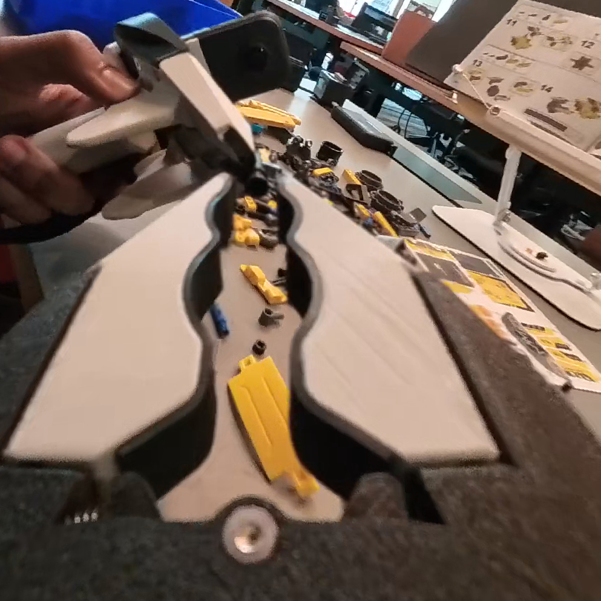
Tell me which of point <275, 373> and point <112, 472> is more distant from the lens.
=> point <275, 373>
In this picture, how far from the camera is point <13, 62>, in mm?
=> approx. 189 mm
How much distance separates the camera from point <345, 477>, in mm?
=> approx. 77 mm
What's the camera depth reading for point <135, 481>, in mm?
=> approx. 62 mm
